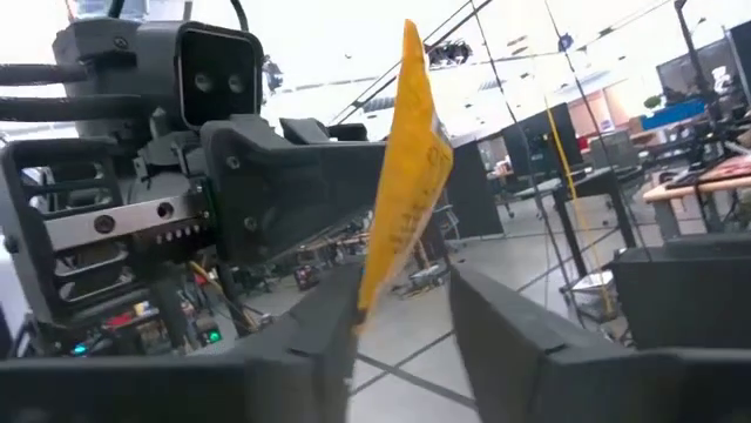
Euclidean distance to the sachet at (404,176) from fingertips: 1.2 in
